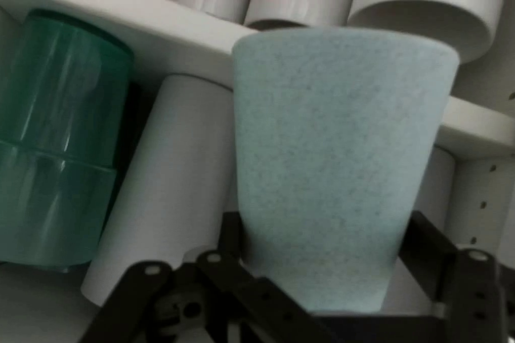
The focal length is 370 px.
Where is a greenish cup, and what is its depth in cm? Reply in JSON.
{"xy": [341, 161], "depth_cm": 11.9}
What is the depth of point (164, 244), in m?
0.249
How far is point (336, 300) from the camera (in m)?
0.141
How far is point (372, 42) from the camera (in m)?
0.104
